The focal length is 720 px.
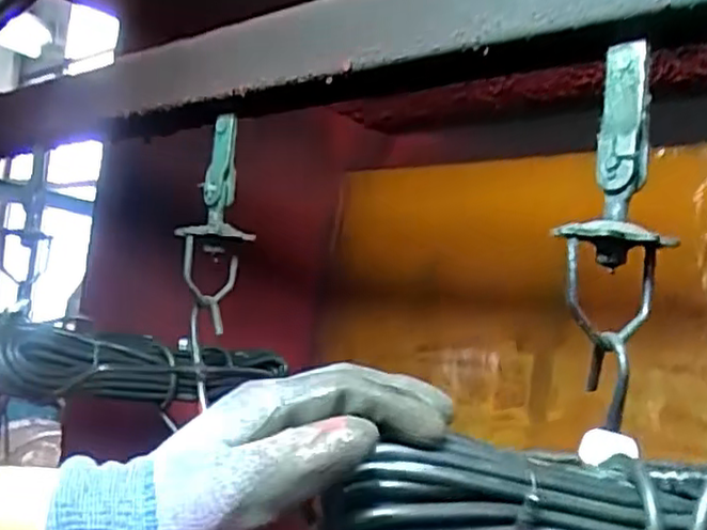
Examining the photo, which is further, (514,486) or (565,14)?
(565,14)

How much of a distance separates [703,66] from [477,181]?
41.6 centimetres

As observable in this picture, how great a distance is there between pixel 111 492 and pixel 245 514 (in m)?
0.063

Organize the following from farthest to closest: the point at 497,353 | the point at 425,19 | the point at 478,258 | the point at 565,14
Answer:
the point at 478,258, the point at 497,353, the point at 425,19, the point at 565,14

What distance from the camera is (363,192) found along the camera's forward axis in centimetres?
140.9

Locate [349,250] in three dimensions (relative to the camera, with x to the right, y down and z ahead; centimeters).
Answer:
(-0.8, -2.9, 146.8)

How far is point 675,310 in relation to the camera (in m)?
1.179

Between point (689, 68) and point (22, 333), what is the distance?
1.099 meters

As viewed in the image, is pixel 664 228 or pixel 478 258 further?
pixel 478 258

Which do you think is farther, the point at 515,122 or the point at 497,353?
the point at 515,122

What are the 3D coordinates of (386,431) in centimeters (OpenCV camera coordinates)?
(1.5, 7.9, 34.1)

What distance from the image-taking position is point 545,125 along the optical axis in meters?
1.474

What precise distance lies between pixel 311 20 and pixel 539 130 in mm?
931

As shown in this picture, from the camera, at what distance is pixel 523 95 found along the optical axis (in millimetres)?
1371

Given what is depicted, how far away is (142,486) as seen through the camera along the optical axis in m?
0.310

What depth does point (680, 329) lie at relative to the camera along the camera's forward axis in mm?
1154

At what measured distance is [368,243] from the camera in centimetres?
145.2

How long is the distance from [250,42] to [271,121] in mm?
750

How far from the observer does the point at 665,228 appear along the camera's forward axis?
120.8 centimetres

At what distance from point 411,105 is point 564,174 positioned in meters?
0.361

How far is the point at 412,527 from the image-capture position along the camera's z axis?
1.107ft

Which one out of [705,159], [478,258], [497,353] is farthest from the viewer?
[478,258]

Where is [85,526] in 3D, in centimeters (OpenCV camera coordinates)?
(-11.3, 11.0, 30.5)
